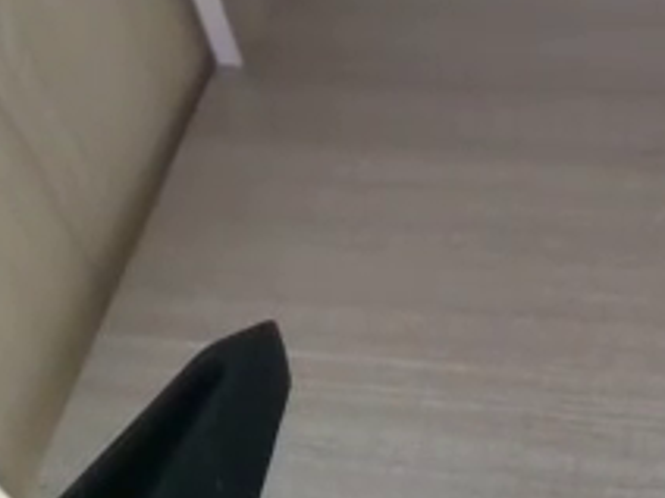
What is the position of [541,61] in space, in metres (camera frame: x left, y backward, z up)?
(-0.119, -0.604, 0.107)

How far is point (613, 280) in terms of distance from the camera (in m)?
0.490

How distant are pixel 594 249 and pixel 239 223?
177 mm

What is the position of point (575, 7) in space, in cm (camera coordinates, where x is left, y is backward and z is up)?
(-14.5, -63.2, 14.5)

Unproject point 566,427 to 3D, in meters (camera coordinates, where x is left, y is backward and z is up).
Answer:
(-0.099, -0.439, -0.077)

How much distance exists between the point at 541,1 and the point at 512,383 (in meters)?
0.280

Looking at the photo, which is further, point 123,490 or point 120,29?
point 120,29

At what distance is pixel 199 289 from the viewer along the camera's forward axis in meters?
0.526

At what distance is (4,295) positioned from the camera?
490mm

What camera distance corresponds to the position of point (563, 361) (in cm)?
46.3

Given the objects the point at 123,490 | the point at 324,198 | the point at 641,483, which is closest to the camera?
the point at 123,490

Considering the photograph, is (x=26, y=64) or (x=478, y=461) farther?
(x=26, y=64)

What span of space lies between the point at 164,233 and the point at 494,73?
20.1cm

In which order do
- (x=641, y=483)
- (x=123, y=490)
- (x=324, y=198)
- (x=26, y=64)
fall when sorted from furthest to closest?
(x=324, y=198) → (x=26, y=64) → (x=641, y=483) → (x=123, y=490)

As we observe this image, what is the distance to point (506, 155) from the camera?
1.828 ft

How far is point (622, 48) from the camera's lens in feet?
1.976

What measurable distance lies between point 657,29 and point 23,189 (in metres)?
0.353

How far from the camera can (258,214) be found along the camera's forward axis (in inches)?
21.82

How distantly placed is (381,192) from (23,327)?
17.8 centimetres

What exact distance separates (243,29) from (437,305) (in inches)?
8.58

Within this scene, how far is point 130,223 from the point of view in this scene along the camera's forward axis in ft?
1.888

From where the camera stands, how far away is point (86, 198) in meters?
0.541

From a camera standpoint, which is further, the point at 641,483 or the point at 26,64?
the point at 26,64
